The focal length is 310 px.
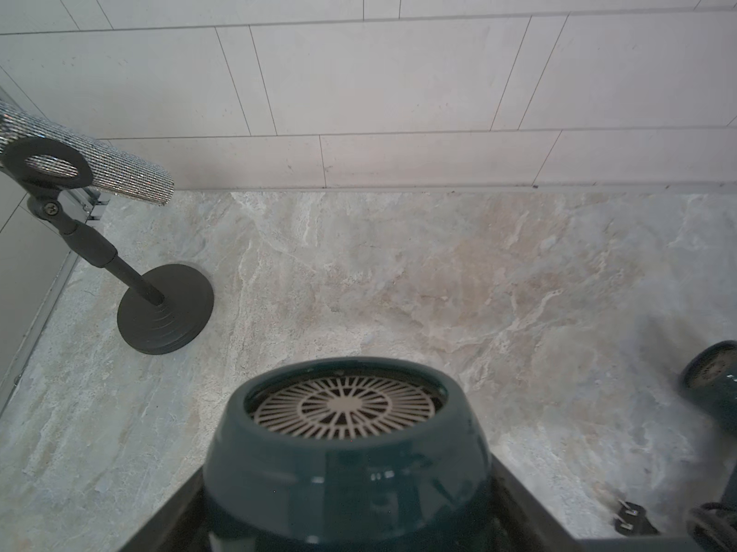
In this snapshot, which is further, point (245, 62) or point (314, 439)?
point (245, 62)

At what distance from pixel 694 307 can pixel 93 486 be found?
68.1cm

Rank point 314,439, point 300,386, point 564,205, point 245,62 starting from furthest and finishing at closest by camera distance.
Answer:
point 564,205
point 245,62
point 300,386
point 314,439

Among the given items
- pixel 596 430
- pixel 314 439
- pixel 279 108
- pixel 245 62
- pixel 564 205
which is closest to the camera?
pixel 314 439

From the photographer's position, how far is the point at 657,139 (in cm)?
45.5

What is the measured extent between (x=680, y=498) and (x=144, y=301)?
23.04 inches

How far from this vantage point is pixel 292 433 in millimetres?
69

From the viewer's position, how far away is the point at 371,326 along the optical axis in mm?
362

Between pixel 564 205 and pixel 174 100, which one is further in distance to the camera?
pixel 564 205

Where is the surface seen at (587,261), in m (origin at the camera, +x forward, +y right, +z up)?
(0.409, 0.281, 0.016)

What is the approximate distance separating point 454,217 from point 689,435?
0.328 metres

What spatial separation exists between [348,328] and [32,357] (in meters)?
0.369

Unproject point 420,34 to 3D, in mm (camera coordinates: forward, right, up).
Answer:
(348, 55, 245)

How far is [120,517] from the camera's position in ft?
0.893

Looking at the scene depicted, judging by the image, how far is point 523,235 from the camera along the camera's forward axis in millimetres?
427

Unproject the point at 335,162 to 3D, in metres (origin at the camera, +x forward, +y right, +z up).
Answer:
(0.462, -0.051, 0.157)

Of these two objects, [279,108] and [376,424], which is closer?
[376,424]

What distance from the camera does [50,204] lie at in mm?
229

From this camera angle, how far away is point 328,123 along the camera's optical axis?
42.1 cm

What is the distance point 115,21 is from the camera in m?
0.323

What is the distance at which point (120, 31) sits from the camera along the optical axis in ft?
1.078

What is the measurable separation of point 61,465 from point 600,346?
0.584 meters

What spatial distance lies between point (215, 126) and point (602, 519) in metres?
0.593
